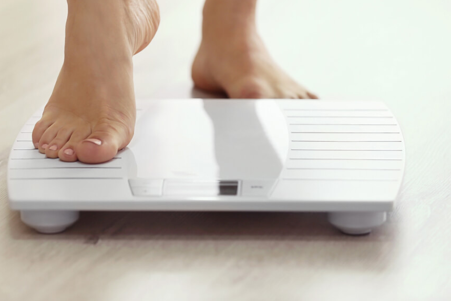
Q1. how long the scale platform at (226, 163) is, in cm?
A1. 32.9 cm

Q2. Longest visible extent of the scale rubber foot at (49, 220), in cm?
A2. 4.6 cm

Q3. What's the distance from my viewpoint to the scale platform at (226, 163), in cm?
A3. 90.2 cm

